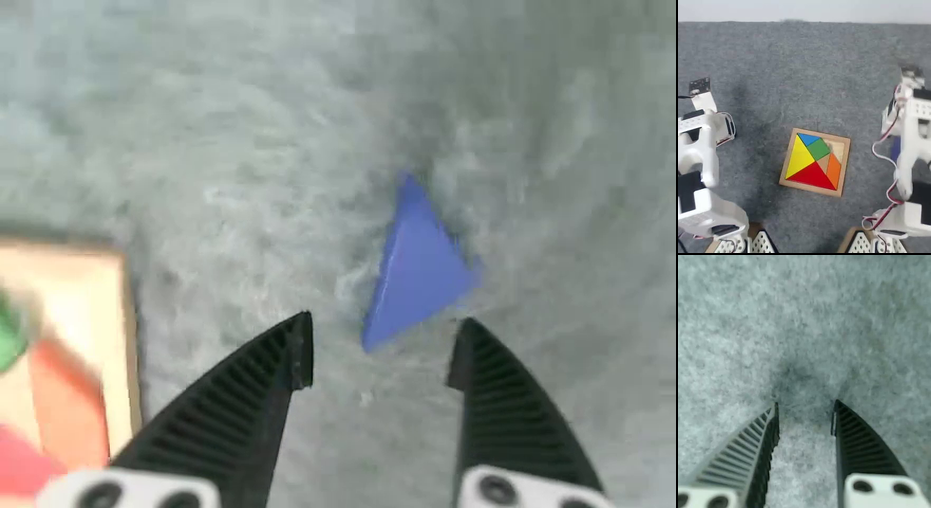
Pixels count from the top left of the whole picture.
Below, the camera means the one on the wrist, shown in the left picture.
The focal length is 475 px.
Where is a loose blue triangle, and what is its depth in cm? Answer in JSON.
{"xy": [420, 265], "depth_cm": 16.4}
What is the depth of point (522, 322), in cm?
17.6
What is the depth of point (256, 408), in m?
0.10
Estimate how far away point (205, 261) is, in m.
0.17
